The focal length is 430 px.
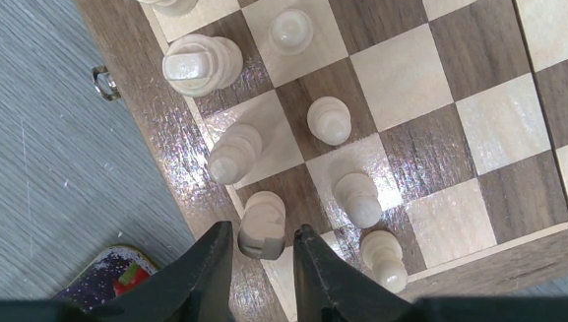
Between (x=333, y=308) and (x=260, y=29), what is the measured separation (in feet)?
0.374

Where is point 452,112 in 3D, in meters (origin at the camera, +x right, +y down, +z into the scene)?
(0.063, -0.018, 0.162)

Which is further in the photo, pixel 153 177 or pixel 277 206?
pixel 153 177

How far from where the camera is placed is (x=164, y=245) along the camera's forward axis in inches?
8.02

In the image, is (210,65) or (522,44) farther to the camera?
(522,44)

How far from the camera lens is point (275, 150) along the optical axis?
166 millimetres

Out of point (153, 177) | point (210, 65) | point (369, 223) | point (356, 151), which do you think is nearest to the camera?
point (210, 65)

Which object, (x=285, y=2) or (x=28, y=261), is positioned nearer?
(x=285, y=2)

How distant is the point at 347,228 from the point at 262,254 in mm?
42

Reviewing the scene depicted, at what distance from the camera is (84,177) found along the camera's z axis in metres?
0.196

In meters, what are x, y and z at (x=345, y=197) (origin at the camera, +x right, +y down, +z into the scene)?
(0.023, 0.014, 0.160)

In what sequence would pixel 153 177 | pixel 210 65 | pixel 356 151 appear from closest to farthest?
pixel 210 65 → pixel 356 151 → pixel 153 177

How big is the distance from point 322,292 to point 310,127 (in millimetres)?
86

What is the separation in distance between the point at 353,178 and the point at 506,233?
67 mm

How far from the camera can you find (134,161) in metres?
0.194

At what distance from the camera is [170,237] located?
20.3cm

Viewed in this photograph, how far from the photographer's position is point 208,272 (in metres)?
0.094

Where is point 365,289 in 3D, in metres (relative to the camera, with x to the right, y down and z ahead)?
(0.016, 0.025, 0.083)

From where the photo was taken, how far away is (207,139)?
0.166m

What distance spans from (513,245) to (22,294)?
0.768ft

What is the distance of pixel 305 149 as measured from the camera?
0.546 feet

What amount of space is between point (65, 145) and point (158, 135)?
58 mm

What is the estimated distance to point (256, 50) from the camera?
0.519 feet
